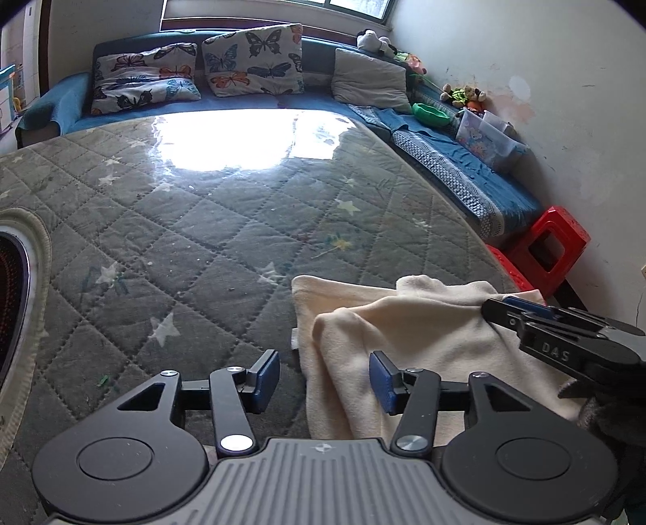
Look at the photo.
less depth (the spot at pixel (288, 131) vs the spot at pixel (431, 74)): the spot at pixel (288, 131)
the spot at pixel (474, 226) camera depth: 48.2 inches
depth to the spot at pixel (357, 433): 5.4 inches
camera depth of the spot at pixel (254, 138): 14.3 inches
